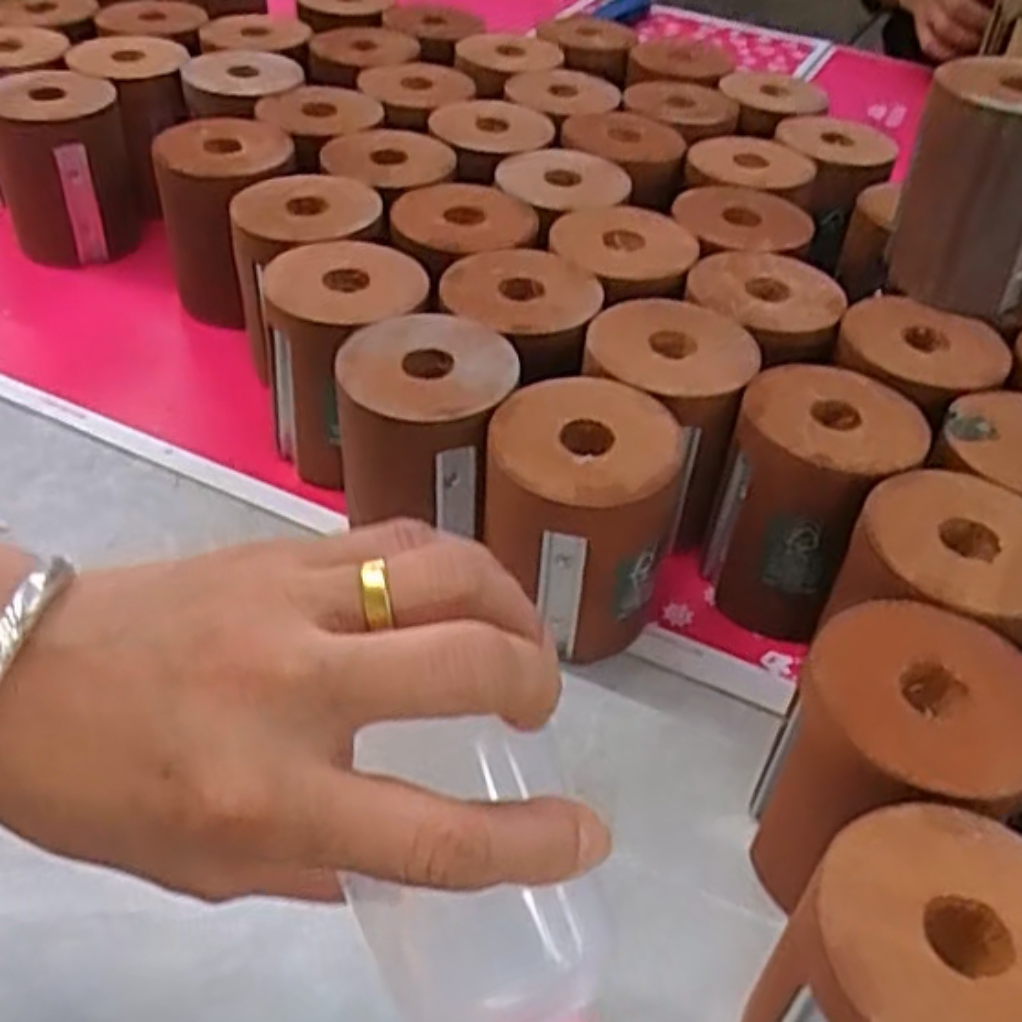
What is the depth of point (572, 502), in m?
0.415
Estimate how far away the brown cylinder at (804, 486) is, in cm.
47.8
